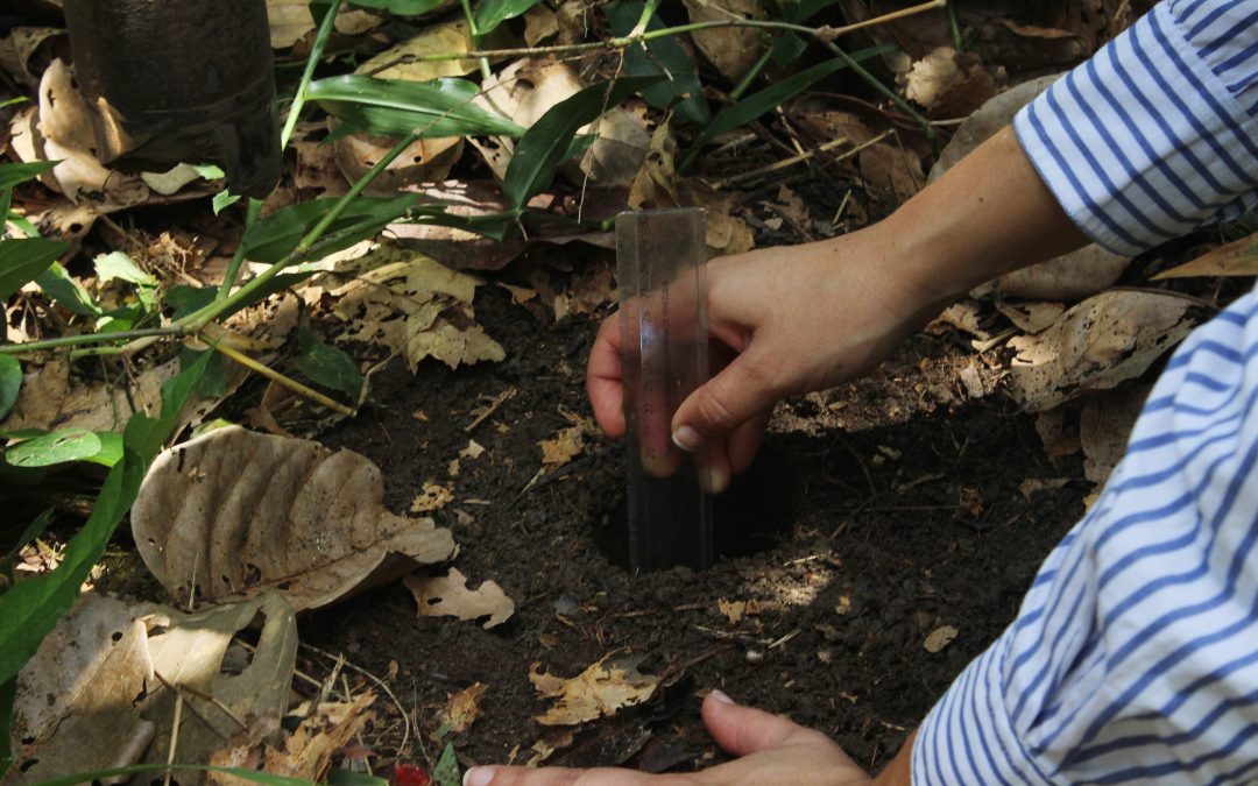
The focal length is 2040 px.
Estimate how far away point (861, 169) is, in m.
1.028
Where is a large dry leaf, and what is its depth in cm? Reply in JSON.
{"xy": [274, 522], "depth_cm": 86.4}
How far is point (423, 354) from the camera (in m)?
0.947
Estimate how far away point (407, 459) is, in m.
0.920
